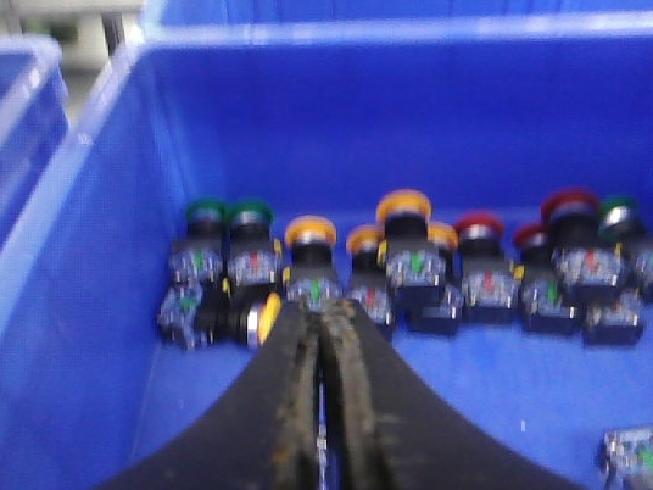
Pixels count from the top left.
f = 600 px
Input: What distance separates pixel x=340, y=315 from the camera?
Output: Around 5in
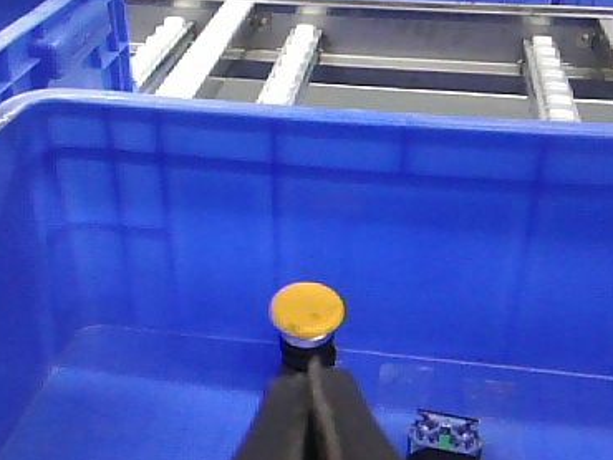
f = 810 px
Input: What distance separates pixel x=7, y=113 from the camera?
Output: Around 17in
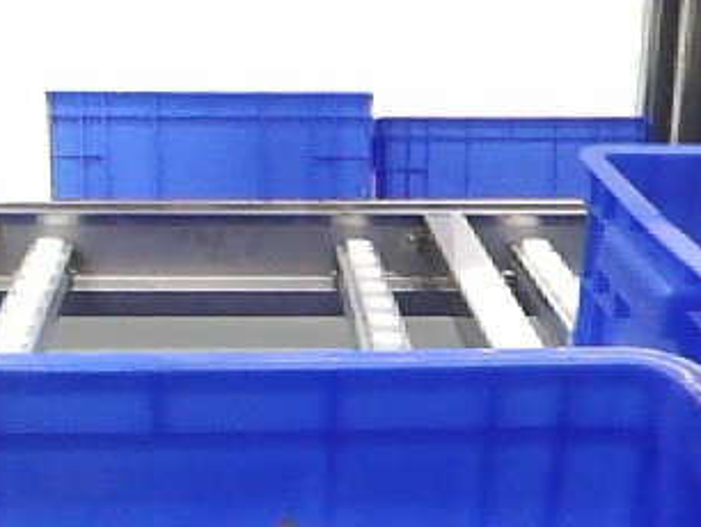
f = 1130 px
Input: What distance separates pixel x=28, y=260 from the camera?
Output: Around 43in
